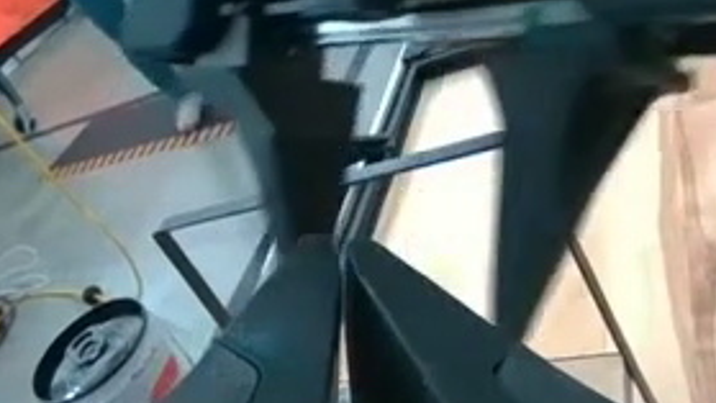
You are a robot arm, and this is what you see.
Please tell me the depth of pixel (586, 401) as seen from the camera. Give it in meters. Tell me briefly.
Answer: The camera depth at pixel (586, 401) is 0.07 m.
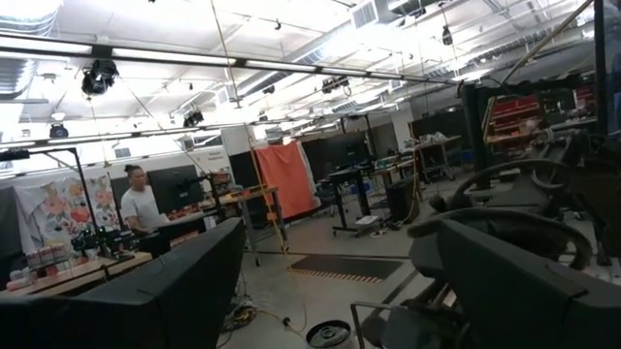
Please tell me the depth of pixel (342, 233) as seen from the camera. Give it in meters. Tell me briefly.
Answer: The camera depth at pixel (342, 233) is 4.95 m.
